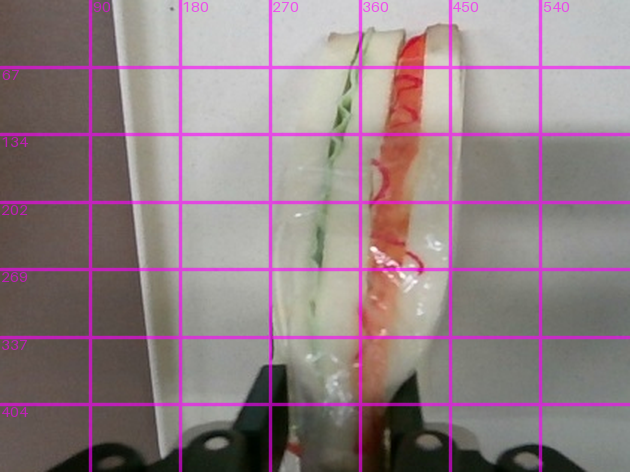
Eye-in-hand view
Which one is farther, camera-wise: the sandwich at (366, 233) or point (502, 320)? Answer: Point (502, 320).
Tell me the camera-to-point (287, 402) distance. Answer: Approx. 15.3 cm.
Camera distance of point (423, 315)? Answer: Approx. 14.0 cm.
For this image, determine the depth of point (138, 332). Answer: Approx. 26.3 cm.
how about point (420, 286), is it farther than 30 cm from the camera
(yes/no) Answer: No.
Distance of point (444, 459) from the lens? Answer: Approx. 11.1 cm.
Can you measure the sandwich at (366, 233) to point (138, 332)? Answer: Approx. 15.3 cm.
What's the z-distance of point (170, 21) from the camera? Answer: Approx. 21.3 cm.
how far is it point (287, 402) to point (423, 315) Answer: Approx. 4.3 cm.
